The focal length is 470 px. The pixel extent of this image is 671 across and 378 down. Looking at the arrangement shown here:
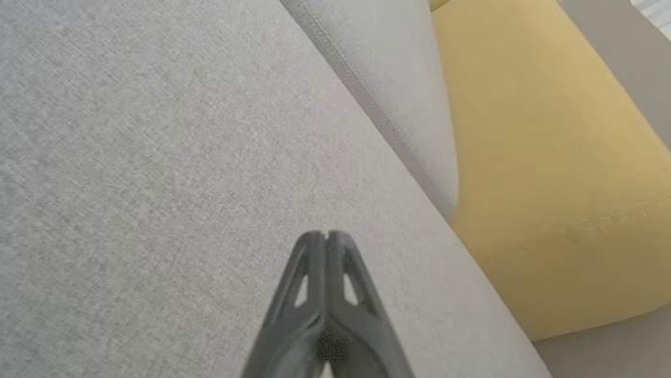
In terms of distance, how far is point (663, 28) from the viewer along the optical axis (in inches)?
69.36

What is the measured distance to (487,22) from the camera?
4.362ft

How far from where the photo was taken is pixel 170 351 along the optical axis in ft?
0.583

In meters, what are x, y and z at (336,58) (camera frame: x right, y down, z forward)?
(0.001, -0.172, 0.619)

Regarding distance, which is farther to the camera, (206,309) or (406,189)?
(406,189)

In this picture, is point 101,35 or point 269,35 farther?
point 269,35

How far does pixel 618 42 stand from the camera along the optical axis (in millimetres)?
1448

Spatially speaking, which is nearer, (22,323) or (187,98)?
(22,323)

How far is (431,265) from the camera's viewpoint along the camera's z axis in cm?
42.3

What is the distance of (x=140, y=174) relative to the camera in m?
0.196

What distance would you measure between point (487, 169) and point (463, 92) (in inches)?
12.03

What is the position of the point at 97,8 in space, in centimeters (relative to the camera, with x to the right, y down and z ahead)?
(-11.2, -8.5, 21.6)

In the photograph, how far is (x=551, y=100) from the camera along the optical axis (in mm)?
960

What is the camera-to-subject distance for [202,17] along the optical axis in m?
0.286

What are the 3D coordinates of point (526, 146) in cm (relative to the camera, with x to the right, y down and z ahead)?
(36.7, -8.2, 90.5)

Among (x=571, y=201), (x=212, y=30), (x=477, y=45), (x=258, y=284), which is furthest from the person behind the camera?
(x=477, y=45)

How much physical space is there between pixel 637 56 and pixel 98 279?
1584 millimetres

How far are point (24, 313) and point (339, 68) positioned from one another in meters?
0.539

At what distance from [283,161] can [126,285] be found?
0.137 m

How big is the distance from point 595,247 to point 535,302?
15.5 cm

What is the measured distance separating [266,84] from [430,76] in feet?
2.129

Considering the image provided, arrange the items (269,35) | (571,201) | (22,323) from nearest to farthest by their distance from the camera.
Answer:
(22,323) < (269,35) < (571,201)

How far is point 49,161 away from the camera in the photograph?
16.6 cm
